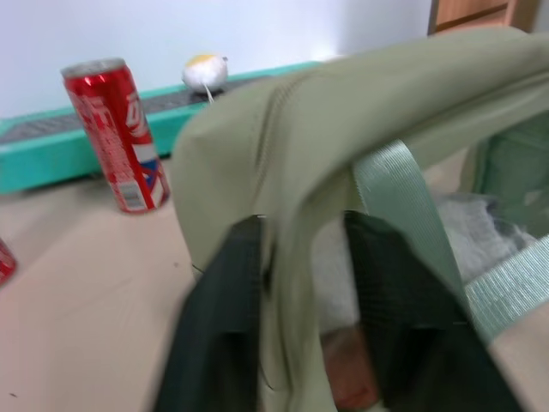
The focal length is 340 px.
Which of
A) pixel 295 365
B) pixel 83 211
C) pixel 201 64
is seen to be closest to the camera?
pixel 295 365

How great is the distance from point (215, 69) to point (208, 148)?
1.225ft

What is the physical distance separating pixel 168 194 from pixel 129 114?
93 mm

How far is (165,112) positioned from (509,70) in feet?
1.241

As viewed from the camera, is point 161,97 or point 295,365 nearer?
point 295,365

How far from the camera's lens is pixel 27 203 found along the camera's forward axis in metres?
0.384

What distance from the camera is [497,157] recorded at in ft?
0.674

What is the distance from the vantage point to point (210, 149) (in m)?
0.131

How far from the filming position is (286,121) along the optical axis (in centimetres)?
11.8

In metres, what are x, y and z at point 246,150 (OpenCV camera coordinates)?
(-0.011, -0.020, 0.124)

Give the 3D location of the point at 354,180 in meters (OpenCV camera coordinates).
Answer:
(0.026, -0.008, 0.110)

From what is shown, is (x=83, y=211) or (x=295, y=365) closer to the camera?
(x=295, y=365)

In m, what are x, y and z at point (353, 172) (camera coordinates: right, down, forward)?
(0.025, -0.011, 0.110)

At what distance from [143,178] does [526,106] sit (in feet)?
0.967

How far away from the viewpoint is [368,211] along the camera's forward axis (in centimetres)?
11.0

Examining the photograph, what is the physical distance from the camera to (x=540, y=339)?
0.185 metres

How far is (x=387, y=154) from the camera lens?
113mm

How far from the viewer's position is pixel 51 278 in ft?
0.901

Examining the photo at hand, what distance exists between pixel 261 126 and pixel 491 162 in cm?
16.4

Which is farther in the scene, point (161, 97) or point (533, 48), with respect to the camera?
point (161, 97)

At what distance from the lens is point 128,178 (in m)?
0.316

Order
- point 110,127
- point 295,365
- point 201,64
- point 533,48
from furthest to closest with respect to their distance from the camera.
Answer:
point 201,64
point 110,127
point 533,48
point 295,365
